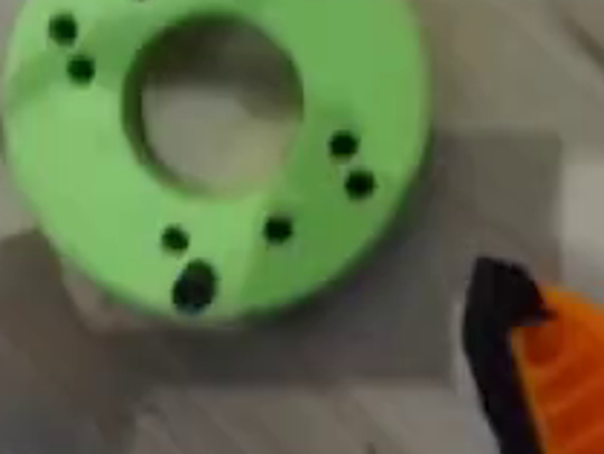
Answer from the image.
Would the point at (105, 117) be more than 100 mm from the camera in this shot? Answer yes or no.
yes
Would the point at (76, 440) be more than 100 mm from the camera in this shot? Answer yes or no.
yes
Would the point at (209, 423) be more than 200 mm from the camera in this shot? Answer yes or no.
yes
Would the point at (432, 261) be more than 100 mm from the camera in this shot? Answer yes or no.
yes
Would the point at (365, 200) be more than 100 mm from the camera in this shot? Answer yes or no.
yes
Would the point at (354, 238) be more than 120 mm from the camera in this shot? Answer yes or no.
yes
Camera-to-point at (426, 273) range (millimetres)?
241
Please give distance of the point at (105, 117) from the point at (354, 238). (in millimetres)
57
